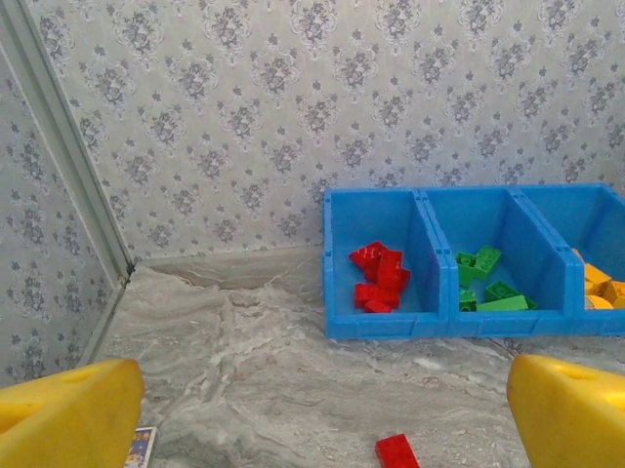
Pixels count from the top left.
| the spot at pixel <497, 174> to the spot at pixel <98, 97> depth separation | 13.4 cm |
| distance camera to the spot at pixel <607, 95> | 61.3 cm |
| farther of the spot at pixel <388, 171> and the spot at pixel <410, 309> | the spot at pixel <388, 171> |
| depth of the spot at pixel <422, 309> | 55.1 cm |
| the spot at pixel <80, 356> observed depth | 57.2 cm |
